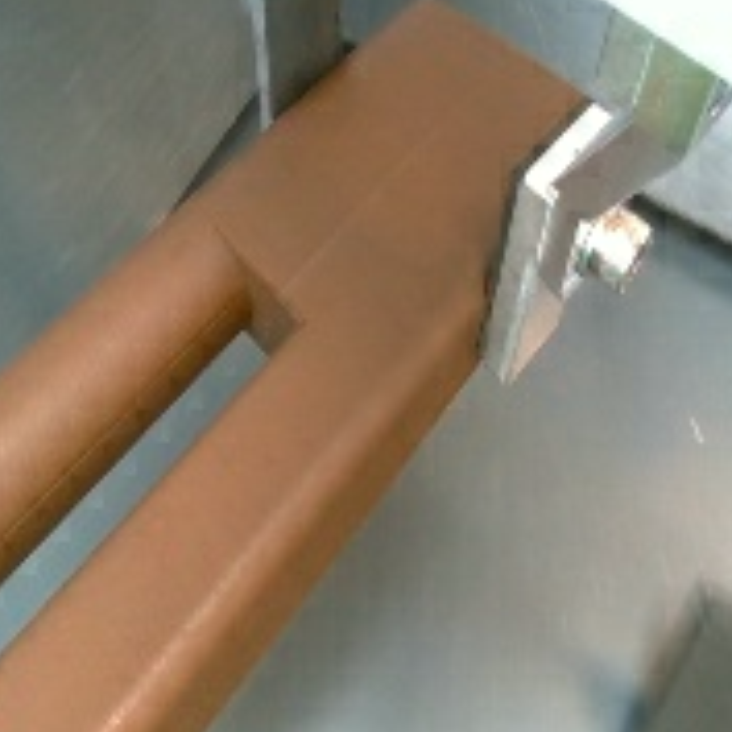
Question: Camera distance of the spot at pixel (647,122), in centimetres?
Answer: 10.7 cm

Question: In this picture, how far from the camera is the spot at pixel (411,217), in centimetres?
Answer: 14.5 cm

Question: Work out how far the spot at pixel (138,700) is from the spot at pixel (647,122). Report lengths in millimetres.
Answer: 109 mm

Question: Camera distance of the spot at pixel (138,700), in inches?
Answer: 4.0 in

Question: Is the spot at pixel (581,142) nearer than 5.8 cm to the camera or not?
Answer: No

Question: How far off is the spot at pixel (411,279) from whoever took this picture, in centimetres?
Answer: 13.7 cm

